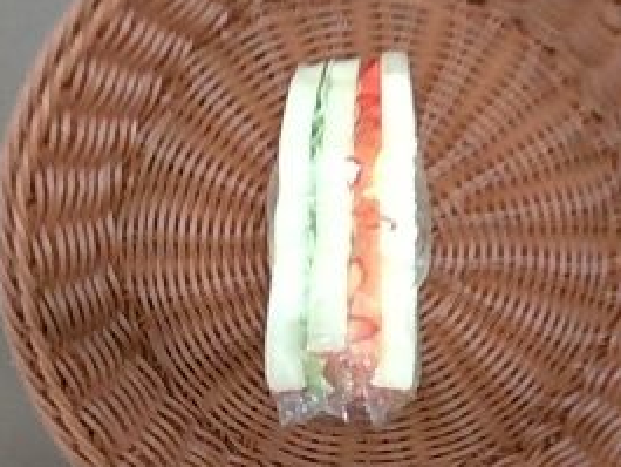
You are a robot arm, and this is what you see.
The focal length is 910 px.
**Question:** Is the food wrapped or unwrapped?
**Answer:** It is wrapped in clear plastic.

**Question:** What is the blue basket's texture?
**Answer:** The basket is reddish-brown rather than blue, and it has a woven texture.

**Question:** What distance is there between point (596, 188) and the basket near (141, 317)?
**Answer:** Approximately 20.4 centimetres

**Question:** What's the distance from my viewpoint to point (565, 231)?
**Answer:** Approximately 38.3 centimetres

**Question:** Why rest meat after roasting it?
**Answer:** So it keeps more of its juices

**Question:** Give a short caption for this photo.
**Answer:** Packaged sandwich in a wicker basket

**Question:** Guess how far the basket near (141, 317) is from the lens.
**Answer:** Approximately 40.0 centimetres

